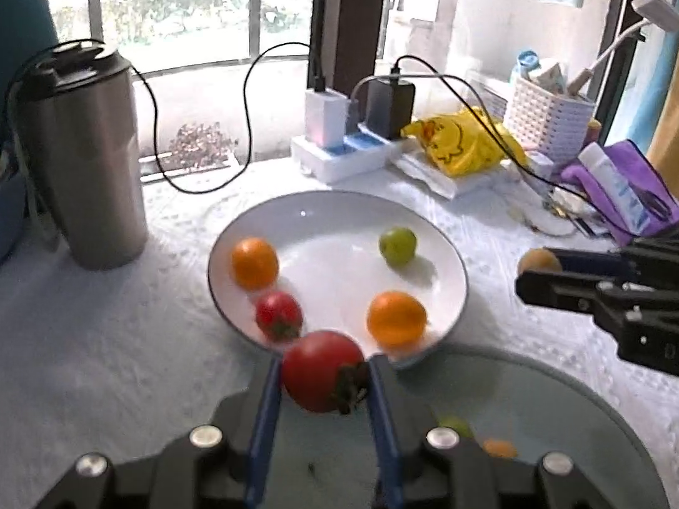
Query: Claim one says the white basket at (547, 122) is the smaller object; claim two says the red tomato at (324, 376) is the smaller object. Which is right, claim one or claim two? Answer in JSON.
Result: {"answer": "claim two"}
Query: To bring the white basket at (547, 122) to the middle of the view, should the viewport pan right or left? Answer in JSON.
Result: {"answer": "right"}
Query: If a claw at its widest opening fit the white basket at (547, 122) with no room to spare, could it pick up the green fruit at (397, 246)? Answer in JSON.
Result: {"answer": "yes"}
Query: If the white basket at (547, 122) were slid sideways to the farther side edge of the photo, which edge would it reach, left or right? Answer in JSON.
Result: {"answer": "left"}
